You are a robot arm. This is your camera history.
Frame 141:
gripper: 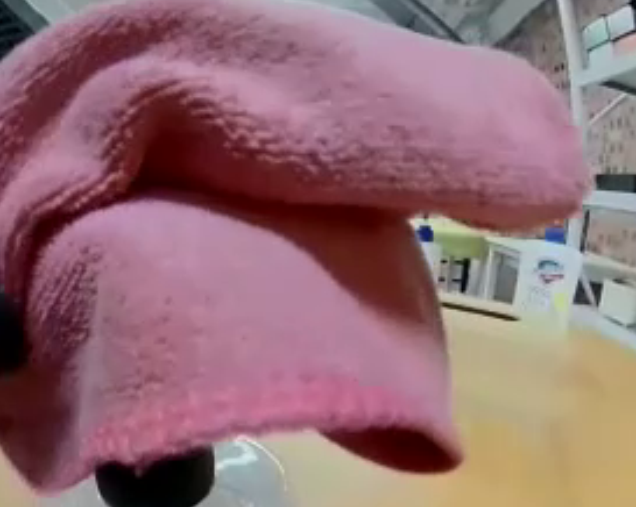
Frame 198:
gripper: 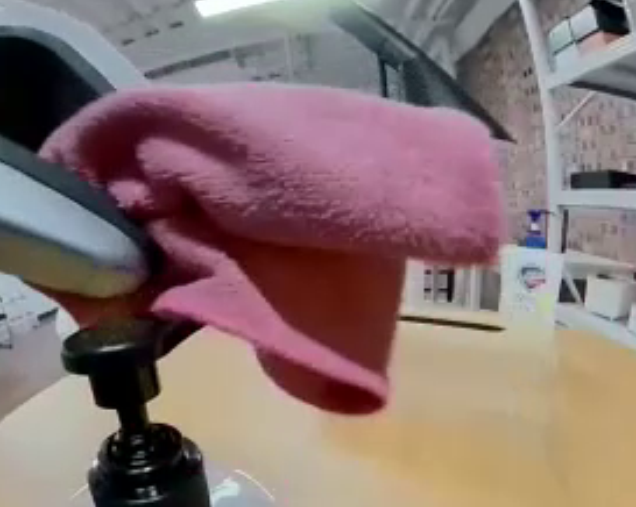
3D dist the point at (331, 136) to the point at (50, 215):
7 centimetres
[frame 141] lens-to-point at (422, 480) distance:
23 centimetres
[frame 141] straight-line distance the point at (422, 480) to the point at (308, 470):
8 centimetres
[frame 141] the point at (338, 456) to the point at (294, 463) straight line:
4 centimetres
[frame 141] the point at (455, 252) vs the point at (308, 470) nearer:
The point at (308, 470)
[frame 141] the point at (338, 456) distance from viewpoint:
25 centimetres
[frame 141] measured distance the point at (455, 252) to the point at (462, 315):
216 centimetres
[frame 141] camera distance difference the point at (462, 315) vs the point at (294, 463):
12 centimetres
